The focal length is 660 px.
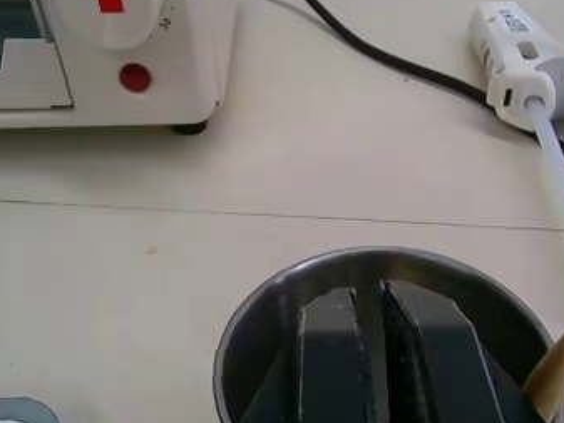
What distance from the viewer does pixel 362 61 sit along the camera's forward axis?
0.385 meters

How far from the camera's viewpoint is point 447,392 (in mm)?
65

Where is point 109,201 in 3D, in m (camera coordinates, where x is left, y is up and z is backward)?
(0.077, 0.004, -0.303)

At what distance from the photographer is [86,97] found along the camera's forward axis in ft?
0.938

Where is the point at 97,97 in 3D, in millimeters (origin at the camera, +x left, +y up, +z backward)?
(76, 47, -286)

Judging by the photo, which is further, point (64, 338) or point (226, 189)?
point (226, 189)

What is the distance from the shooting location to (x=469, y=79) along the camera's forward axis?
35.6 centimetres

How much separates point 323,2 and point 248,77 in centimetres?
9.1

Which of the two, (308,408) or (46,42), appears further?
(46,42)

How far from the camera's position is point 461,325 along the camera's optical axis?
0.075 m

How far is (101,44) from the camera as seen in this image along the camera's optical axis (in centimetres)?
26.1

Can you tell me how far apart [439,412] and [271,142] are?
270mm

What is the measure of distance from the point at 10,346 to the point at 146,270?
0.056 metres

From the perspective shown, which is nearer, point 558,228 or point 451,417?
point 451,417

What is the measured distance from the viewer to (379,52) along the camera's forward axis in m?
0.379

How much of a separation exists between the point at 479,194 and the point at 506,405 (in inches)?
8.93

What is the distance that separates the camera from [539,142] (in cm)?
29.4

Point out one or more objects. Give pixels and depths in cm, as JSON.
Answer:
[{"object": "steel cup", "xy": [265, 328], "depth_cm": 14.5}]
